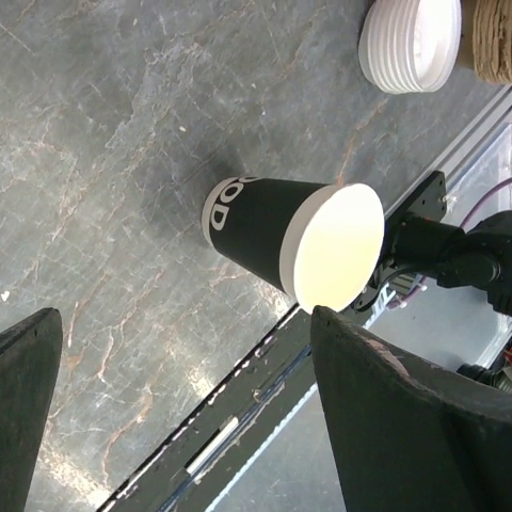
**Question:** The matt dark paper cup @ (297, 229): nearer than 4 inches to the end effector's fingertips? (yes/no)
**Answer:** No.

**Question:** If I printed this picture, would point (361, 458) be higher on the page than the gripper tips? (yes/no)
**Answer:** No.

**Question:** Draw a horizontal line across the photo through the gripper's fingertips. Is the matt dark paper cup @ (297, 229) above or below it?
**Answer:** Above.

